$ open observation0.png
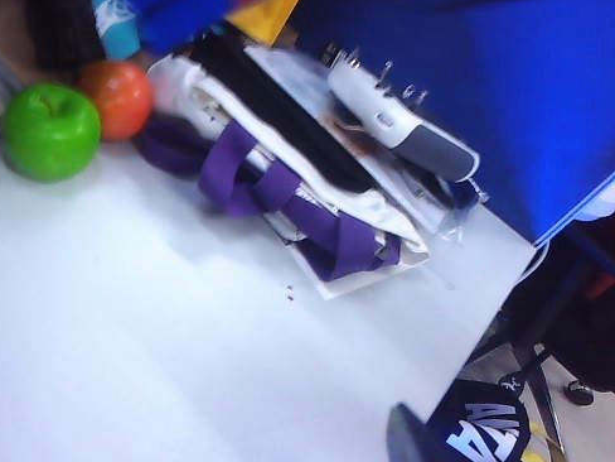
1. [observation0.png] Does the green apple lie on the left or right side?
Left.
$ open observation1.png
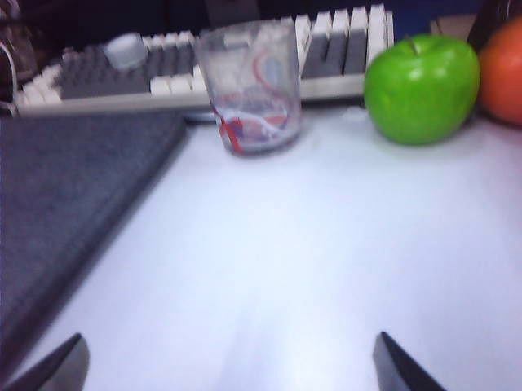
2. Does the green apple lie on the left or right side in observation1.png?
Right.
